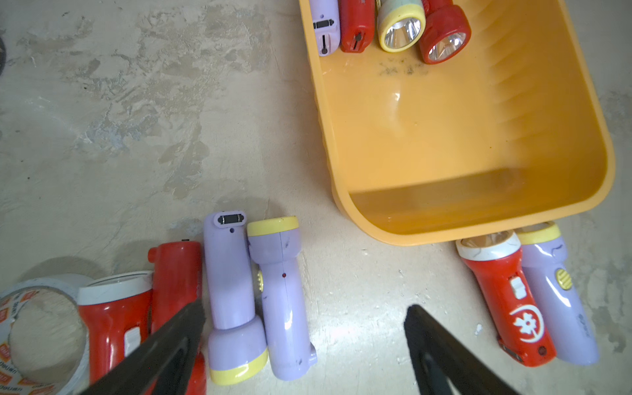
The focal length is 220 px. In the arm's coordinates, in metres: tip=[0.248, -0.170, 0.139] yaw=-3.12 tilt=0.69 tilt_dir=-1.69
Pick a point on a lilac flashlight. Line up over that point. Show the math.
Lilac flashlight: pixel (273, 235)
Spot straight below the gripper: (295, 282)
Offset right in the picture: about -0.018 m
Offset up in the picture: about 0.035 m
Picture right, in the arm's axes = (cos(yaw), sin(yaw)) = (cos(-3.12), sin(-3.12)) = (-1.000, -0.022)
Picture up, in the arm's axes = (-sin(yaw), cos(yaw)) = (0.022, -1.000)
Move = offset right * picture right + offset up * picture up = -0.018 * (-1.000, -0.022) + 0.035 * (0.022, -1.000) = (0.019, -0.035) m
Target = tip + move = (0.248, -0.170) + (0.019, -0.035) = (0.267, -0.205) m
Distance to move = sqrt(0.019^2 + (-0.035)^2) = 0.040 m
Lined up to begin with (within 0.02 m)? 0.040 >= 0.02, so no
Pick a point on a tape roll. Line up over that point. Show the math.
Tape roll: pixel (64, 284)
Spot straight below the gripper: (295, 282)
Offset right in the picture: about -0.182 m
Offset up in the picture: about 0.000 m
Picture right, in the arm's axes = (cos(yaw), sin(yaw)) = (cos(-3.12), sin(-3.12)) = (-1.000, -0.022)
Picture up, in the arm's axes = (-sin(yaw), cos(yaw)) = (0.022, -1.000)
Move = offset right * picture right + offset up * picture up = -0.182 * (-1.000, -0.022) + 0.000 * (0.022, -1.000) = (0.182, 0.004) m
Target = tip + move = (0.248, -0.170) + (0.182, 0.004) = (0.430, -0.166) m
Distance to move = sqrt(0.182^2 + 0.004^2) = 0.182 m
Lined up to begin with (within 0.02 m)? 0.182 >= 0.02, so no
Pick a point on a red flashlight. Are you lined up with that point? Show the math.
Red flashlight: pixel (446, 36)
Spot straight below the gripper: (295, 282)
Offset right in the picture: about 0.155 m
Offset up in the picture: about 0.226 m
Picture right, in the arm's axes = (cos(yaw), sin(yaw)) = (cos(-3.12), sin(-3.12)) = (-1.000, -0.022)
Picture up, in the arm's axes = (-sin(yaw), cos(yaw)) = (0.022, -1.000)
Move = offset right * picture right + offset up * picture up = 0.155 * (-1.000, -0.022) + 0.226 * (0.022, -1.000) = (-0.150, -0.229) m
Target = tip + move = (0.248, -0.170) + (-0.150, -0.229) = (0.098, -0.399) m
Distance to move = sqrt((-0.150)^2 + (-0.229)^2) = 0.274 m
Lined up (within 0.02 m)? 0.274 >= 0.02, so no
